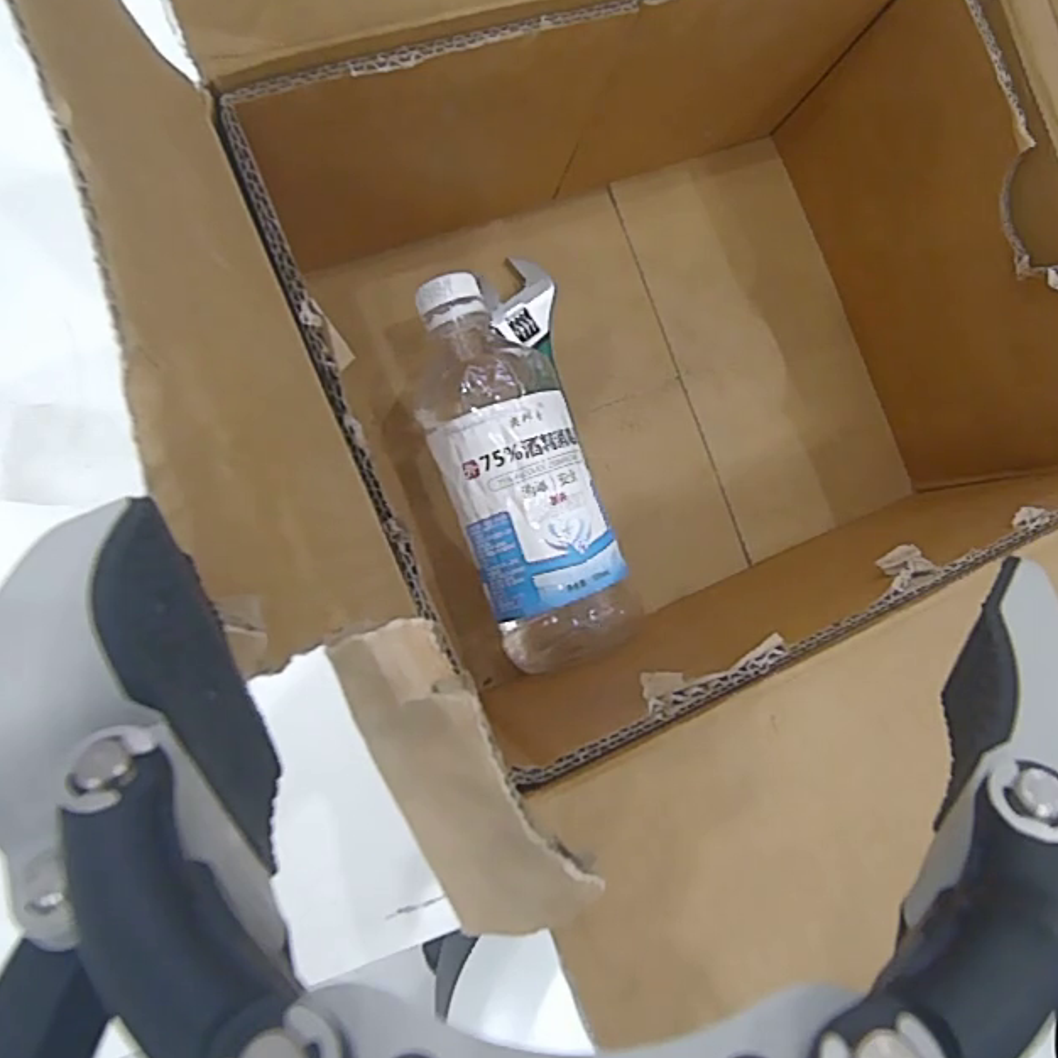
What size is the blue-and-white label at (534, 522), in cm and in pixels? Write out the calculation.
True span ≈ 9.1 cm
Endpoints: (491, 406), (564, 604)
Span in pixels = √((564 − 491)² + (604 − 406)²) = 211 px
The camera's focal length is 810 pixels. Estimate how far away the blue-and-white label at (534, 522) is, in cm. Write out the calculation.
Depth = focal length × true span / span in pixels = 810 × 9.1 / 211 = 34.9 cm
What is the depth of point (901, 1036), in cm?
5.8
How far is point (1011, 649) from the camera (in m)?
0.103
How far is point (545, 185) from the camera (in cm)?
40.0
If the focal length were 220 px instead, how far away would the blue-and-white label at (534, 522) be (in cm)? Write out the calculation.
Depth = focal length × true span / span in pixels = 220 × 9.1 / 211 = 9.5 cm
